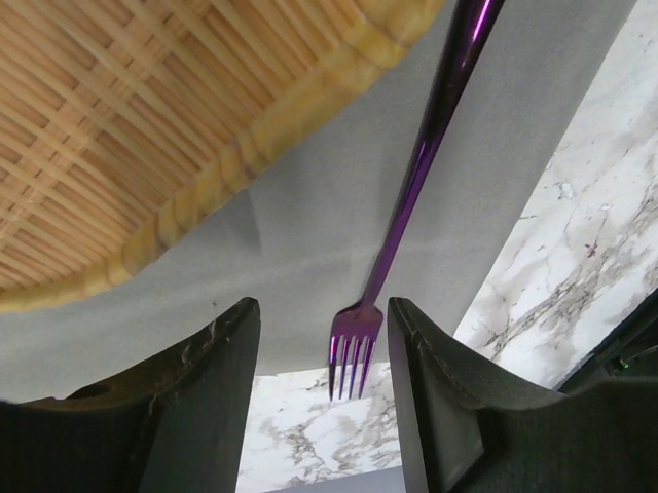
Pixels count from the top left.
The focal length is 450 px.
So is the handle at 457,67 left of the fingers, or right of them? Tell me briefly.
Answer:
That's right.
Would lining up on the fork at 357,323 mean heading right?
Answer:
yes
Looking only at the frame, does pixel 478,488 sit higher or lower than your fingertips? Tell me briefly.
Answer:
Pixel 478,488 is lower in the frame.
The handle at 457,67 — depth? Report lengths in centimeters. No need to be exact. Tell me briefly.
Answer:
It's 12 cm away.
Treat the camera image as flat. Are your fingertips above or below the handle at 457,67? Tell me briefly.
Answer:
The fingertips appear below the handle at 457,67 in the camera image.
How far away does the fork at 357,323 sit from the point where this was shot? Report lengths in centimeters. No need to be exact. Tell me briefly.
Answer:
Roughly 21 cm from the viewpoint.
